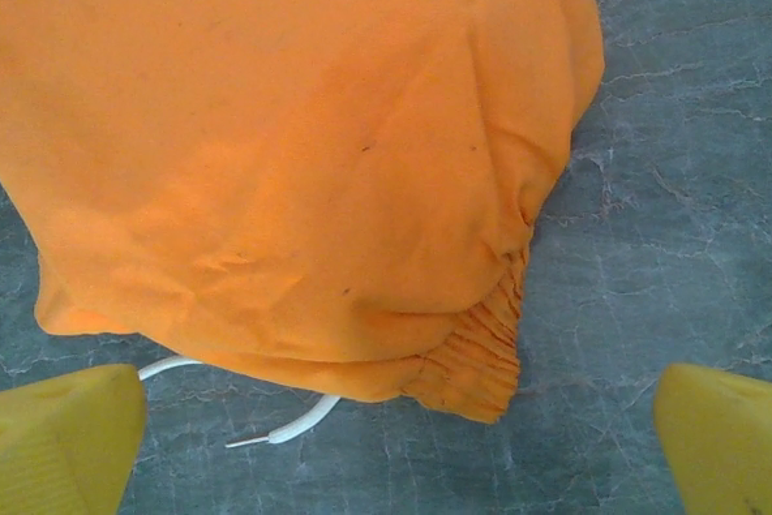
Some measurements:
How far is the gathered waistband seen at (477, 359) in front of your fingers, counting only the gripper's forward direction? Approximately 0.058 metres.
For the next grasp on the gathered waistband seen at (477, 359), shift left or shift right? For the gathered waistband seen at (477, 359), it's right.
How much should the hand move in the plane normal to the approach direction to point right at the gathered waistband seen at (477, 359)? It's 0.026 metres right and 0.048 metres down in the gripper's frame.
